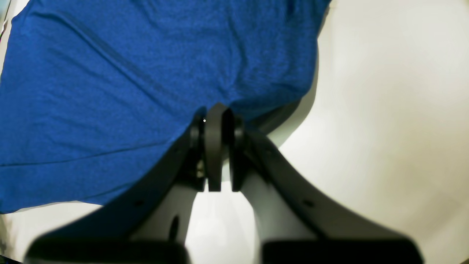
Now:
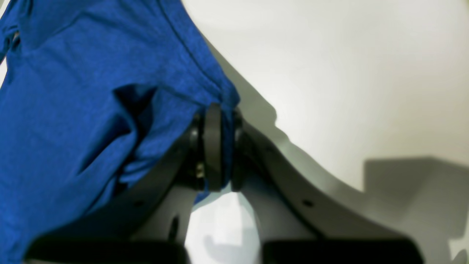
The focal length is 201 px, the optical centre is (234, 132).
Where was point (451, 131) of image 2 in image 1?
[458, 86]
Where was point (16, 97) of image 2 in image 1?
out of view
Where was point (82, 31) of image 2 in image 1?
out of view
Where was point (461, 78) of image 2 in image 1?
out of view
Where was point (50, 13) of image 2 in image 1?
out of view
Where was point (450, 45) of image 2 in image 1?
out of view
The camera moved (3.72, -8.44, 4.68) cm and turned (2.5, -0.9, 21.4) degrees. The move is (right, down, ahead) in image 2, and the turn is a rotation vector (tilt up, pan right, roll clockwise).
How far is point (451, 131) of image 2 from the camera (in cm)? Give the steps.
Same point in image 1: (458, 86)
Lens distortion: too large to triangulate
Depth by eye ≈ 9.6 cm
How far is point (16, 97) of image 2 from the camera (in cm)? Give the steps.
Same point in image 1: out of view, so can't triangulate
Depth by eye ≈ 17.9 cm
